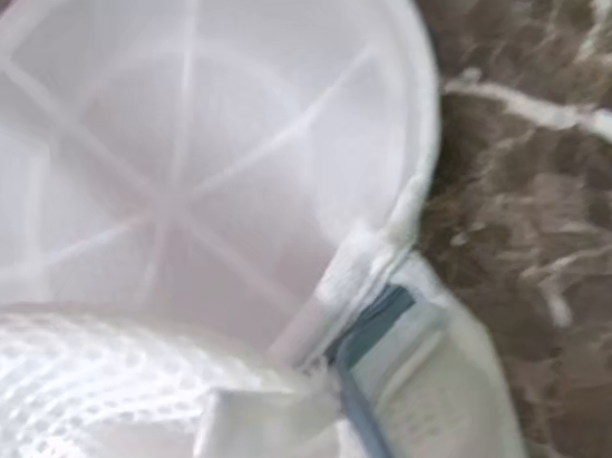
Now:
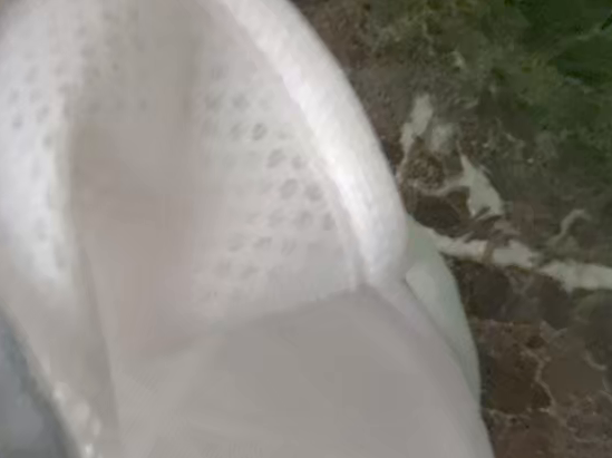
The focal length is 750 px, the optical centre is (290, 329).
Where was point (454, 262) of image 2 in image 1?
out of view
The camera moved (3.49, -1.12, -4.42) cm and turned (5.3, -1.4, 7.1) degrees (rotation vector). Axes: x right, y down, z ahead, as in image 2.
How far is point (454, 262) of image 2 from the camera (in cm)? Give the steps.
Same point in image 1: out of view, so can't triangulate
Estimated depth ≈ 21.3 cm
